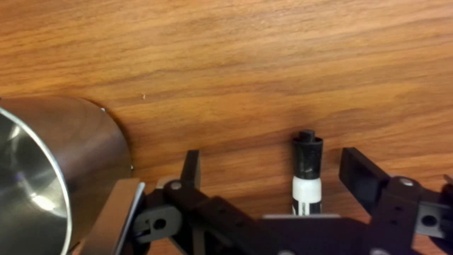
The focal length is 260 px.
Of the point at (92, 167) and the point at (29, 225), the point at (92, 167) is higher.
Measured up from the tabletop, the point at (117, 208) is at 87 millimetres.
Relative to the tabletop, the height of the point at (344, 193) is 0 millimetres.
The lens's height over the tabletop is 173 millimetres.
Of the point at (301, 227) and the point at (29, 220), the point at (301, 227) is higher.
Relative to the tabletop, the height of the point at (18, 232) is 34 millimetres.
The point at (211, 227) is 94 millimetres above the tabletop.
